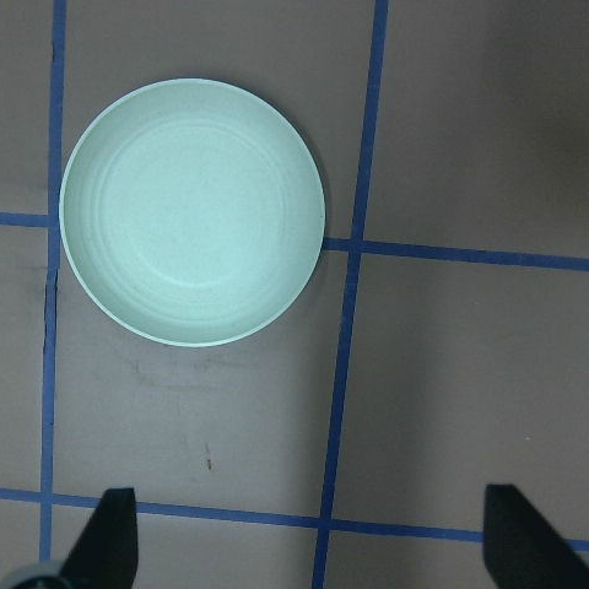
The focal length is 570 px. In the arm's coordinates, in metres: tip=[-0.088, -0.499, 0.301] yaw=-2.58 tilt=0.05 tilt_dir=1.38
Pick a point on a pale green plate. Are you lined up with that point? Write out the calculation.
Pale green plate: pixel (193, 210)
Where the gripper would land: (290, 313)
Error right in the image ≈ -0.077 m
Error up in the image ≈ 0.084 m
Image right, in the arm's axes = (cos(yaw), sin(yaw)) = (cos(-2.58), sin(-2.58)) = (-0.846, -0.533)
Image up, in the arm's axes = (-sin(yaw), cos(yaw)) = (0.533, -0.846)
Move = error right × image right + error up × image up = -0.077 × (-0.846, -0.533) + 0.084 × (0.533, -0.846) = (0.110, -0.030) m
Goal = tip + move = (-0.088, -0.499) + (0.110, -0.030) = (0.022, -0.529) m
Length of the move = √(0.110² + (-0.030)²) = 0.114 m
Lined up (within 0.02 m)? 0.114 ≥ 0.02, so no
